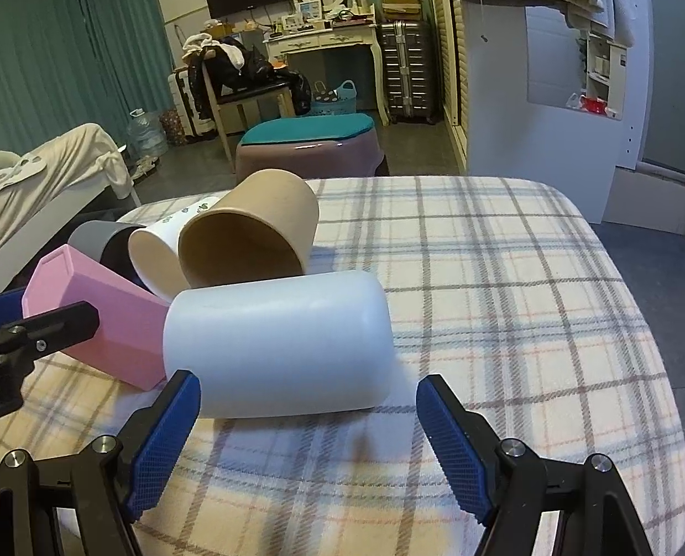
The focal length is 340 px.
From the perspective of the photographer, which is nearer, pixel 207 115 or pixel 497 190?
pixel 497 190

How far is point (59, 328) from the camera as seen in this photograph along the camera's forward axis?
0.109 metres

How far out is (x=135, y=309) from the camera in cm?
16.4

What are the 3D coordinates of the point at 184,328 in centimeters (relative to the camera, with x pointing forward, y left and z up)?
(14.0, 7.0, -2.3)

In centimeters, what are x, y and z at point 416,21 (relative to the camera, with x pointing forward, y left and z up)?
(164.5, -50.0, 158.4)

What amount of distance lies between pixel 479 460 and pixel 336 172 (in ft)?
2.145

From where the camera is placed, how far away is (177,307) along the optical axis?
14.8 centimetres

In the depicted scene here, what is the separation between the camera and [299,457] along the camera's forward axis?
0.157 meters

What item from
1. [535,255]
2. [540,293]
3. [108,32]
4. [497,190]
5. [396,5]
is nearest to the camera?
[540,293]

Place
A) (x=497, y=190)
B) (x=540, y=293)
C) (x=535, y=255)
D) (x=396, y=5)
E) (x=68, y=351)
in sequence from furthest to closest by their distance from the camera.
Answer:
(x=396, y=5) → (x=497, y=190) → (x=535, y=255) → (x=540, y=293) → (x=68, y=351)

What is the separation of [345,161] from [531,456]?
65.5 centimetres

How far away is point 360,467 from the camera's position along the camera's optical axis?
15.0cm

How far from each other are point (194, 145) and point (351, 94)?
1.485m

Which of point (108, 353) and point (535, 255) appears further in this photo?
point (535, 255)

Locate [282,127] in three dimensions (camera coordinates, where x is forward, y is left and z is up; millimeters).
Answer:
(751, 136, 360)

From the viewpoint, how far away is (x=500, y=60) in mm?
816

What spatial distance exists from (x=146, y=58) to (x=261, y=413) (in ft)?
12.044

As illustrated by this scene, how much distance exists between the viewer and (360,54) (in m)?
1.979

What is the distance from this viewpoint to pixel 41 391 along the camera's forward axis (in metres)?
0.193

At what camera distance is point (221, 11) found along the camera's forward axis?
6.603 ft

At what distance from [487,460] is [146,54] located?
3741 mm

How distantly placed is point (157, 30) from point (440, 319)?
354.6 centimetres

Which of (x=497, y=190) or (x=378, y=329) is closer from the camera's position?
(x=378, y=329)
